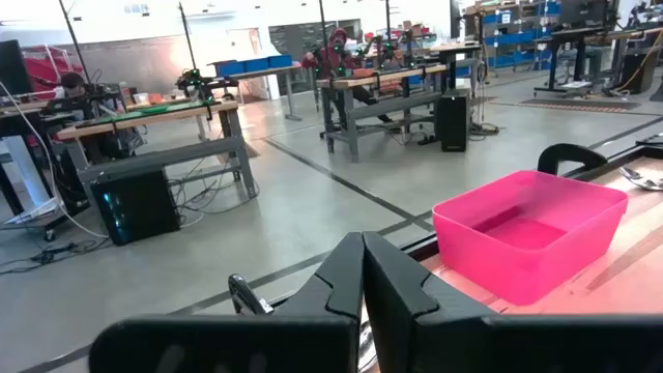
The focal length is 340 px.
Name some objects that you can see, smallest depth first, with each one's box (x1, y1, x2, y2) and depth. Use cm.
wooden top workbench: [422, 157, 663, 314]; 33.5 cm
pink plastic bin: [433, 171, 628, 306]; 42.6 cm
metal spoon: [619, 167, 663, 192]; 52.5 cm
wooden top workbench: [57, 102, 238, 140]; 227.0 cm
black computer tower: [91, 170, 179, 246]; 247.4 cm
wooden top workbench: [316, 65, 446, 89]; 328.6 cm
blue storage bin: [214, 62, 244, 78]; 346.5 cm
black computer tower: [434, 89, 470, 152]; 349.4 cm
blue storage bin: [243, 58, 269, 73]; 358.4 cm

